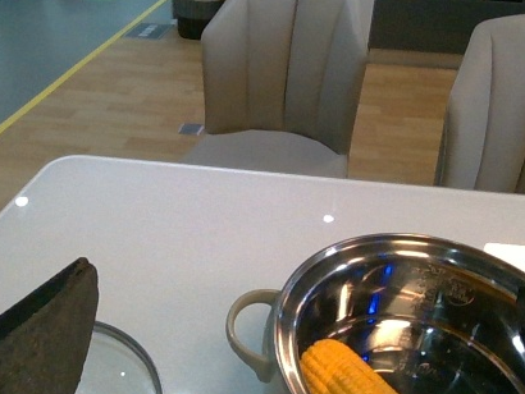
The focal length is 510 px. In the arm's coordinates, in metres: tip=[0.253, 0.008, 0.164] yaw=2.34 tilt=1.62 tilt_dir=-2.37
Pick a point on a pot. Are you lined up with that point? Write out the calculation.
Pot: at (414, 270)
Where the gripper would land if it went straight down: below the image
Error right in the image ~ 0.133 m
Error up in the image ~ 0.279 m
Image right, in the arm's axes = (cos(yaw), sin(yaw)) = (cos(2.34), sin(2.34)) = (-0.696, 0.718)
Image up, in the arm's axes = (-sin(yaw), cos(yaw)) = (-0.718, -0.696)
Move = error right * image right + error up * image up = 0.133 * (-0.696, 0.718) + 0.279 * (-0.718, -0.696) = (-0.293, -0.099) m
New position = tip + move = (0.253, 0.008) + (-0.293, -0.099) = (-0.040, -0.091) m
Length of the move = sqrt((-0.293)**2 + (-0.099)**2) = 0.309 m
Lined up (within 0.02 m)? 0.309 >= 0.02, so no
